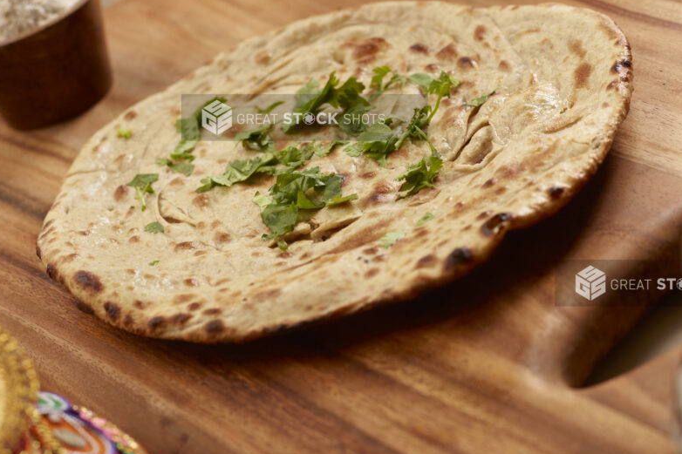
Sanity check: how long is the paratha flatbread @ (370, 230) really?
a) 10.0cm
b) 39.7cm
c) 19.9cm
c
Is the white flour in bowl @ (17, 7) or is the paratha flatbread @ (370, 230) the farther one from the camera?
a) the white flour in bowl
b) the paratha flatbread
a
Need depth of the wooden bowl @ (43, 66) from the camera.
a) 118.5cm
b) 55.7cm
b
